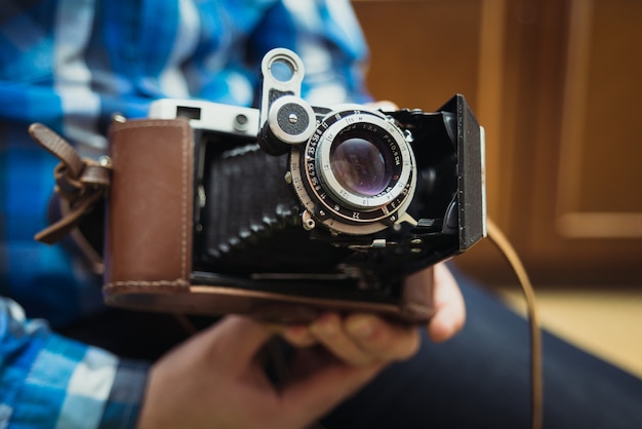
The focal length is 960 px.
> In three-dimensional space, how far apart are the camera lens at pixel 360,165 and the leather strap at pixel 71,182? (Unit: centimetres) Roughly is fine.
Roughly 14 cm in a straight line.
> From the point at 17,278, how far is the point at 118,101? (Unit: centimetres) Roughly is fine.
Just about 10 cm.
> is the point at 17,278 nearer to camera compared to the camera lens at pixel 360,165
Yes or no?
No
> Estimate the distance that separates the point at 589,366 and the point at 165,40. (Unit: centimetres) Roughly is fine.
30 cm
